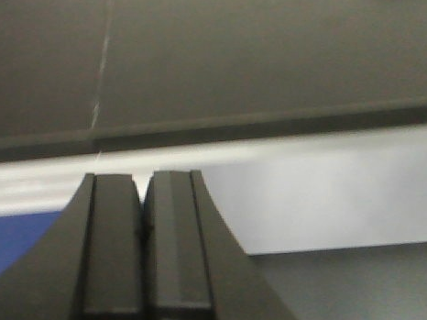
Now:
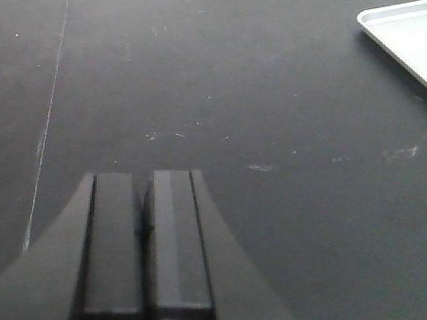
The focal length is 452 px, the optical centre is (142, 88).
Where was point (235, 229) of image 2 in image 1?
[230, 33]
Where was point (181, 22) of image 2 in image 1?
out of view
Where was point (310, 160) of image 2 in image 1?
[281, 4]
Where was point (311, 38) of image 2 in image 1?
out of view
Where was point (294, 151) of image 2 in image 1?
[272, 1]
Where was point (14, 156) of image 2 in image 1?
[92, 8]
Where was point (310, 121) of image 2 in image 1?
out of view
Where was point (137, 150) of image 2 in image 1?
[172, 4]
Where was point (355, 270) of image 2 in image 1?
[296, 45]
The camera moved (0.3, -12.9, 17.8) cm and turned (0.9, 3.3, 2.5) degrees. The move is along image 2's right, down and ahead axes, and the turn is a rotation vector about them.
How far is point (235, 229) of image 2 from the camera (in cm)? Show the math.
Match in image 1: (230, 33)
Lens distortion: small
Without the rotation = (230, 33) rotated by (-0.9, -3.3, -2.5) degrees = (201, 37)
Shift in y = 37 - 229 = -192 px
Pixels from centre = 37 - 88 = -51 px
Depth = (focal length * move down - pixels from centre * move ahead) / shift = (452 * (-12.9) - (-51) * 17.8) / (-192) = (-5830.8 - (-907.8)) / (-192) = -4923 / (-192) = 25.6 cm
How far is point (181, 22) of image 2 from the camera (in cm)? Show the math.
Match in image 1: out of view, so can't triangulate
Depth by eye ≈ 46.1 cm
